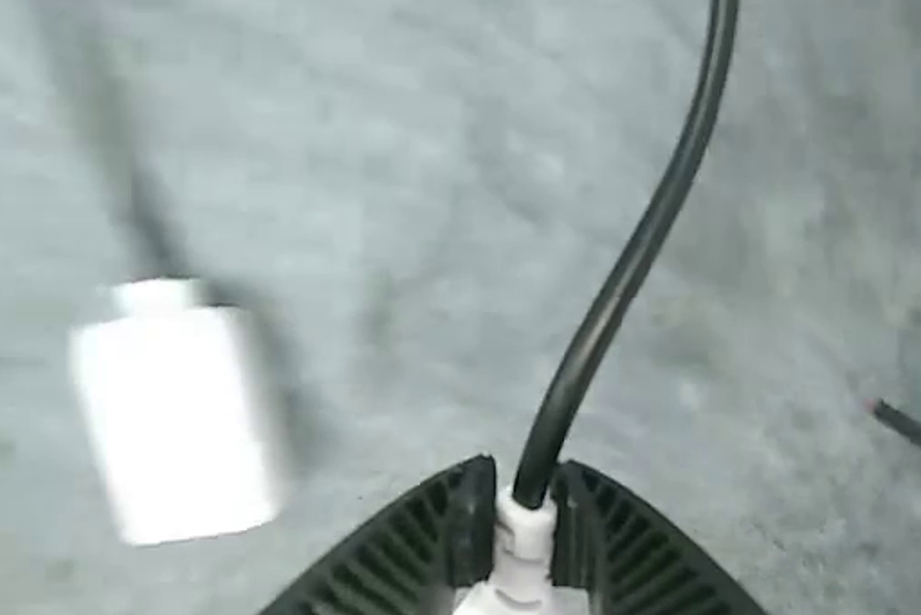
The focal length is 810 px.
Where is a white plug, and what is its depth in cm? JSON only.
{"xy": [181, 428], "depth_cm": 19.1}
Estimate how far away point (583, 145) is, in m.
0.17
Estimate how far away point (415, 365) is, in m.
0.19
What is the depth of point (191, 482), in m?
0.19
